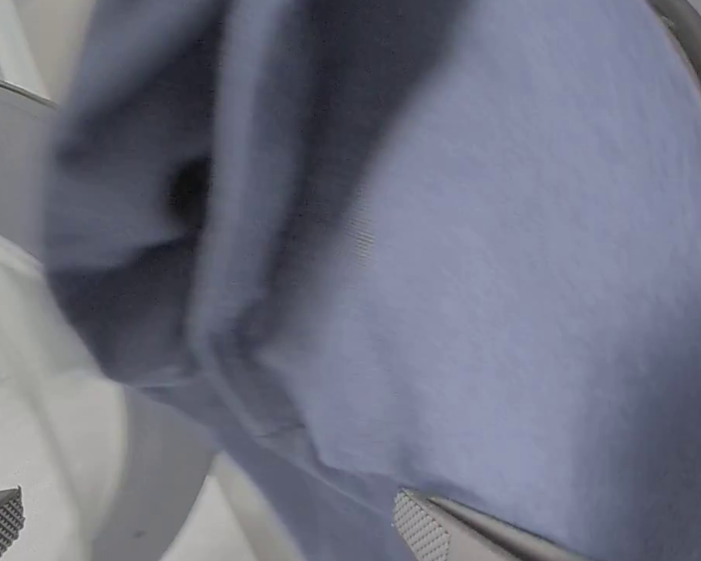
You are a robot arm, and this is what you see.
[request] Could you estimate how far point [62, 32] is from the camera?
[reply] 210 millimetres.
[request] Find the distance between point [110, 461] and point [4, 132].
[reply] 217 millimetres.
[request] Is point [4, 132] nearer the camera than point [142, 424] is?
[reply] Yes.
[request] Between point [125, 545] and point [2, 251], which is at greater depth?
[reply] Point [125, 545].
